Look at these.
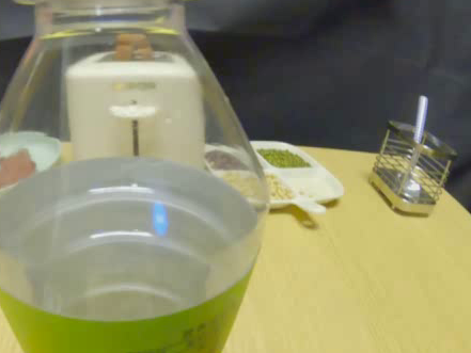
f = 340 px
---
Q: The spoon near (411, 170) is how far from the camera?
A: Seen from the camera, the spoon near (411, 170) lies at a depth of 15.4 in.
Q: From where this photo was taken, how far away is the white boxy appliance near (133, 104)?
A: Relative to the camera, the white boxy appliance near (133, 104) sits at a depth of 2.4 in.
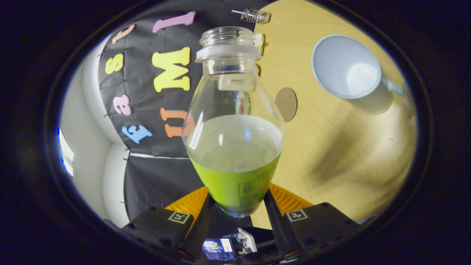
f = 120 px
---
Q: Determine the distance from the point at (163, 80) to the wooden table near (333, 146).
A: Taking depth into account, the point at (163, 80) and the wooden table near (333, 146) are 35.9 in apart.
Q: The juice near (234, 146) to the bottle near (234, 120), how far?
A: Measured in 3D, the distance from the juice near (234, 146) to the bottle near (234, 120) is 0.6 in.
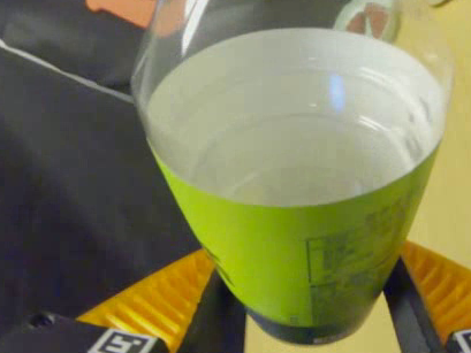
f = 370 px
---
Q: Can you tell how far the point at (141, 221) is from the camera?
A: The z-distance from the camera to the point at (141, 221) is 36.4 in.
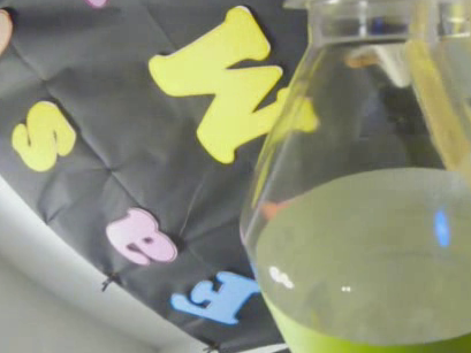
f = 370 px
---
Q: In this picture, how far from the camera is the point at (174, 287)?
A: The photo places the point at (174, 287) at a depth of 51.7 in.
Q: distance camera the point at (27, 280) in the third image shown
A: The point at (27, 280) in the third image shown lies at roughly 27.9 in from the camera.
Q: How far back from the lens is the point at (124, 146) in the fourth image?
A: Relative to the camera, the point at (124, 146) in the fourth image sits at a depth of 38.3 in.
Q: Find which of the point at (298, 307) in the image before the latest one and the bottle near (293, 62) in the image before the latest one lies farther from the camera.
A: Of the point at (298, 307) in the image before the latest one and the bottle near (293, 62) in the image before the latest one, the one sitting further away is the point at (298, 307) in the image before the latest one.
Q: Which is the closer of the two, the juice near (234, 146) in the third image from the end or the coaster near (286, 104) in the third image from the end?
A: From the camera's viewpoint, the closer of the juice near (234, 146) in the third image from the end and the coaster near (286, 104) in the third image from the end is the juice.
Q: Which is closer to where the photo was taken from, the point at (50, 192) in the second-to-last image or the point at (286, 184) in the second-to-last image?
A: Of the point at (50, 192) in the second-to-last image and the point at (286, 184) in the second-to-last image, the lower depth value goes to the point at (286, 184) in the second-to-last image.
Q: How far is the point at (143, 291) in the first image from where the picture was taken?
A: The point at (143, 291) in the first image appears at a camera distance of 2.3 in.
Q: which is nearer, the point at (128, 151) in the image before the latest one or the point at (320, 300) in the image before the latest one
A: Depth-wise, of the point at (128, 151) in the image before the latest one and the point at (320, 300) in the image before the latest one, the nearer is the point at (320, 300) in the image before the latest one.
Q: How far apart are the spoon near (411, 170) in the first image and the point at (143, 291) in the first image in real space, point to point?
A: The spoon near (411, 170) in the first image and the point at (143, 291) in the first image sit about 16.2 in from each other.
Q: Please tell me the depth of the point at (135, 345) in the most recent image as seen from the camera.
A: The camera sees the point at (135, 345) in the most recent image at a depth of 83.5 in.
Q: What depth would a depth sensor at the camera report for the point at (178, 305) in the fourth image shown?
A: The estimated depth of the point at (178, 305) in the fourth image shown from the camera is 55.0 in.
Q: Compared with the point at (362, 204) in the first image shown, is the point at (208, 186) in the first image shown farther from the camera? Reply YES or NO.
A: NO
